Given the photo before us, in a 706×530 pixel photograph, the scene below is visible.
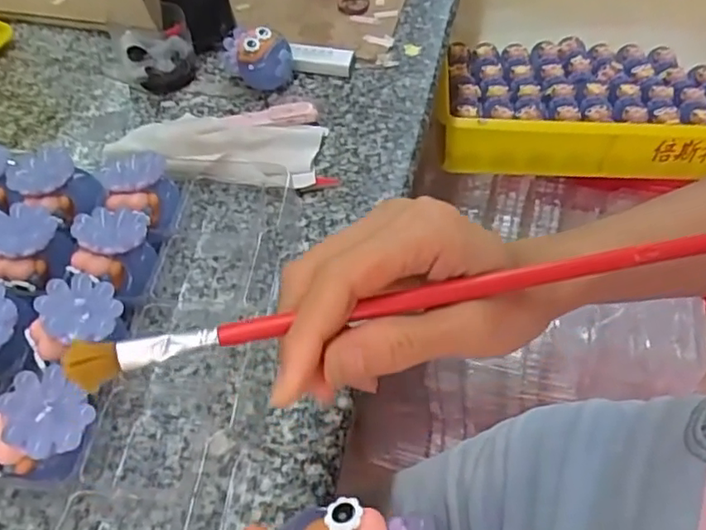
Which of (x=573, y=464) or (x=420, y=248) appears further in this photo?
(x=573, y=464)

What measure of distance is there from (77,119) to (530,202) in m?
0.547

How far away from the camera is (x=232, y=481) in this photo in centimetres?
28.9

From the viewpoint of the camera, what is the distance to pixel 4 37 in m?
0.518

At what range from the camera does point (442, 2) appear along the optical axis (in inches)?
22.33

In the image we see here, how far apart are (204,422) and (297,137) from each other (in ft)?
0.683

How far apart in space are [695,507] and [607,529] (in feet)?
0.190

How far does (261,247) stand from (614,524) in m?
0.264

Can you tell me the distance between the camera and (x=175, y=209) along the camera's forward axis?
0.366 m

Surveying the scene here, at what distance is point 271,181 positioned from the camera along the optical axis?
0.399 meters

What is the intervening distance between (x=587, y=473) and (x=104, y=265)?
32.5 cm

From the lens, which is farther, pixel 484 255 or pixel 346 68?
pixel 346 68

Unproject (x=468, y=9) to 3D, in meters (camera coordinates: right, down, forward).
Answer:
(0.177, -0.391, 0.914)

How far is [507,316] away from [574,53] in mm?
747

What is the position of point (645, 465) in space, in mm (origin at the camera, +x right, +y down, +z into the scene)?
(177, 121, 373)

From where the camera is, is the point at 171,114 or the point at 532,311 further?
the point at 171,114

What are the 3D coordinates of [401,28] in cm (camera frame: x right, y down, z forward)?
(4.3, -20.9, 53.0)

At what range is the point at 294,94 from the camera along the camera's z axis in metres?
0.474

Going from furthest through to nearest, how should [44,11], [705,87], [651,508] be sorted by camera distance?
[705,87]
[44,11]
[651,508]

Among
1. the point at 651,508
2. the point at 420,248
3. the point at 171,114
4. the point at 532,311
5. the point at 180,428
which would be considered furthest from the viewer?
the point at 171,114

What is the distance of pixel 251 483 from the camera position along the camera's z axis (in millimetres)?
289

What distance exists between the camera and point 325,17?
0.525 m

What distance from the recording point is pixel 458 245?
0.720 ft
